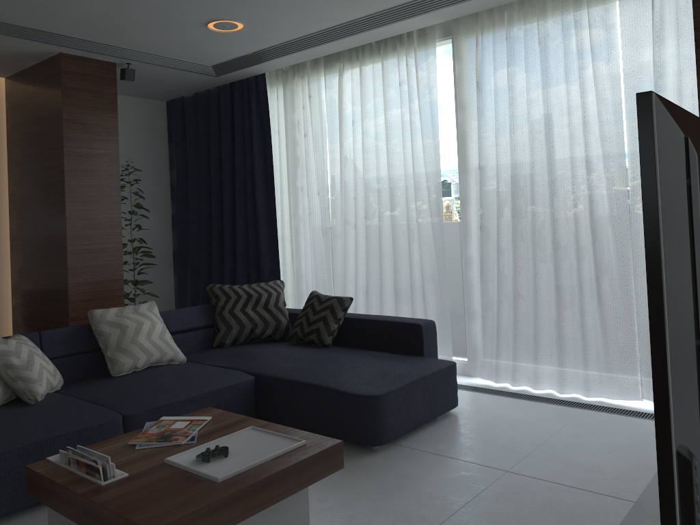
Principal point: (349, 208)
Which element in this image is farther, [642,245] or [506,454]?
[642,245]

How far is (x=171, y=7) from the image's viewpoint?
3.79 metres

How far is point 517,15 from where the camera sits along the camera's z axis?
4.02 m

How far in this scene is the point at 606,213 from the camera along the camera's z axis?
368 cm

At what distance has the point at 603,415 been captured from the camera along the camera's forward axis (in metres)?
3.42

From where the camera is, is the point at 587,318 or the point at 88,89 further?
the point at 88,89

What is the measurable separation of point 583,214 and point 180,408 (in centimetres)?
261

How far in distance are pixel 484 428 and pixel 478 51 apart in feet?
8.00

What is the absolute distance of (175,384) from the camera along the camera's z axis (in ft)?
10.8

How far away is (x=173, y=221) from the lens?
6.45m

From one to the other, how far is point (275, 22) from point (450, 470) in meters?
3.00

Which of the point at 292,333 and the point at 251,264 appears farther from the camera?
the point at 251,264

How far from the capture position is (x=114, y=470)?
2000 millimetres

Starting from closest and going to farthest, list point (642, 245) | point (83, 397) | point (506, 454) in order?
point (506, 454)
point (83, 397)
point (642, 245)

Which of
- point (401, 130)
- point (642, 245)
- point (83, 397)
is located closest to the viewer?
point (83, 397)

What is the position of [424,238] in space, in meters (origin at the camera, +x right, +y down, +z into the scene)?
(0.56, 0.22, 4.53)

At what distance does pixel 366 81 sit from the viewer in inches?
191

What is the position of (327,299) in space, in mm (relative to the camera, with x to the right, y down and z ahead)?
(-156, 636, 4243)

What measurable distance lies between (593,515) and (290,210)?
3600 millimetres

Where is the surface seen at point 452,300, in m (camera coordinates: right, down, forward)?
(0.77, 0.69, 4.51)

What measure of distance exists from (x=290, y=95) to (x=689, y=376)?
4933 millimetres

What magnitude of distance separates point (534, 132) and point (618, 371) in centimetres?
156

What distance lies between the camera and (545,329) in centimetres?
392
